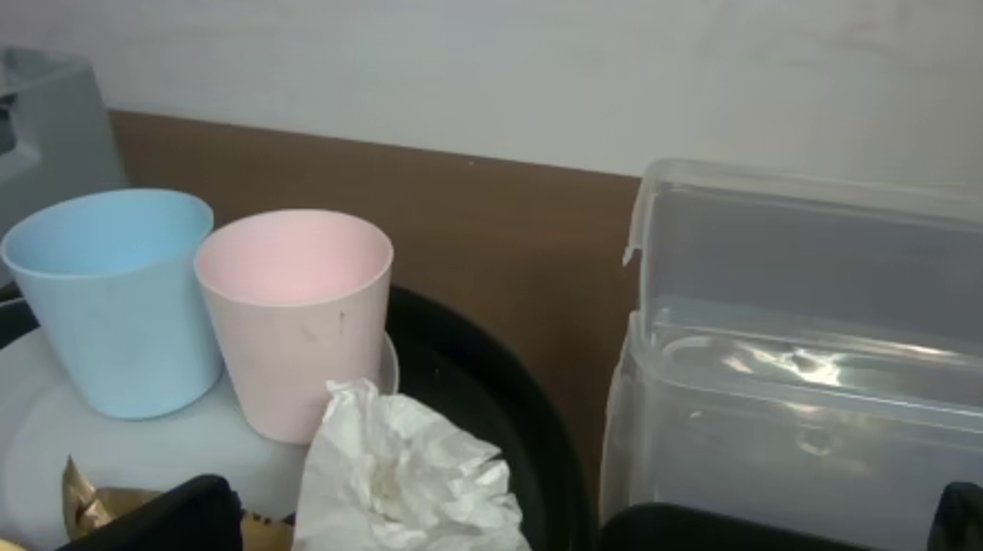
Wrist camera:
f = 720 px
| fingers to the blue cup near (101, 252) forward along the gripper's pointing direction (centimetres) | 21.8 |
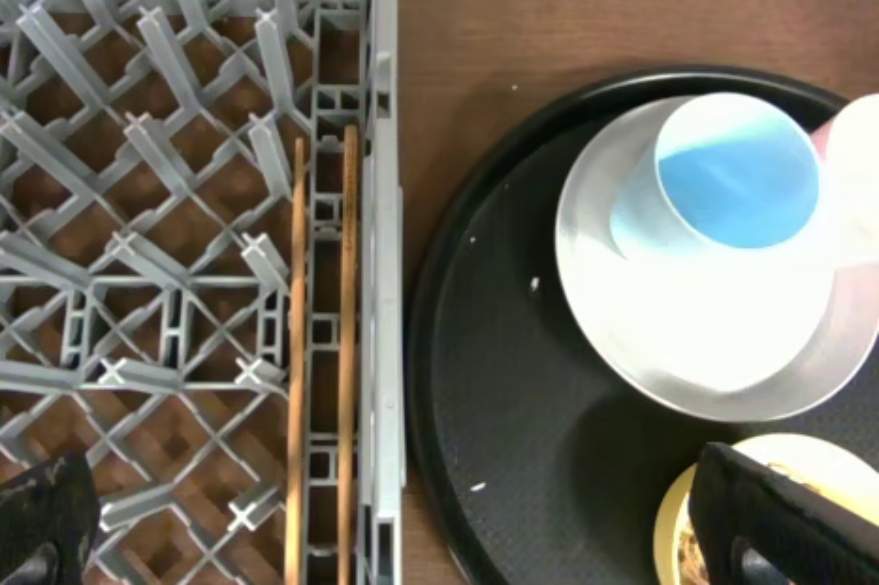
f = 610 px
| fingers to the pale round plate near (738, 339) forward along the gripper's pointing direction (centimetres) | 22.0 |
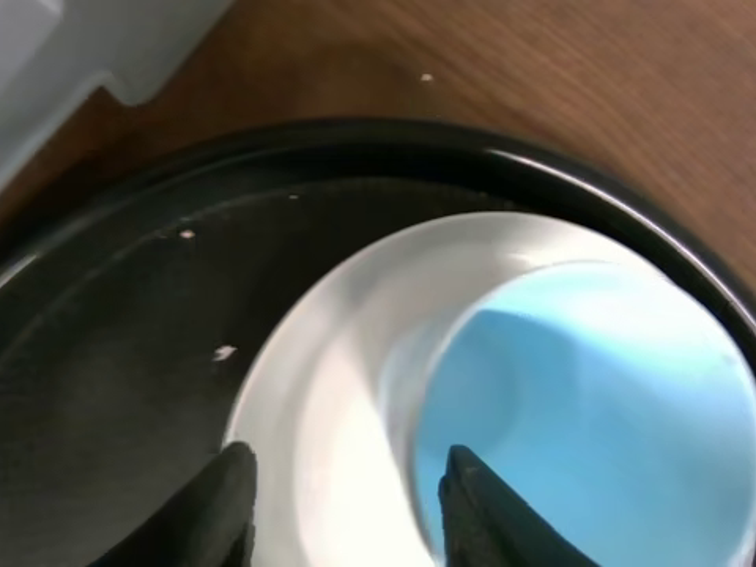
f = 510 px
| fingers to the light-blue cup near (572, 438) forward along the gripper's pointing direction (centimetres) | 3.9 |
